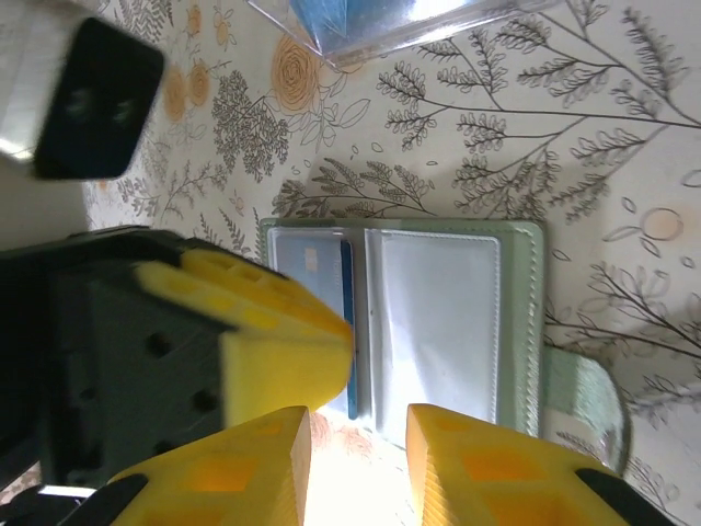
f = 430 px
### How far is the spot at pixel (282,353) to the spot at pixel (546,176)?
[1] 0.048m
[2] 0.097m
2

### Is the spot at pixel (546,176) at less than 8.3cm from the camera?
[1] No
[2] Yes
1

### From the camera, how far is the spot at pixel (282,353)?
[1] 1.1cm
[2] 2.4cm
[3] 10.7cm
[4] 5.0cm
3

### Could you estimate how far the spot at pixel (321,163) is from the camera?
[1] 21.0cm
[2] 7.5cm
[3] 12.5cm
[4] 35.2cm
1

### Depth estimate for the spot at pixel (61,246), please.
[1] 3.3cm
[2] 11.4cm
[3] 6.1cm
2

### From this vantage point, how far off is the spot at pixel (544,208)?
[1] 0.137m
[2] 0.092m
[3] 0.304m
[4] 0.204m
1

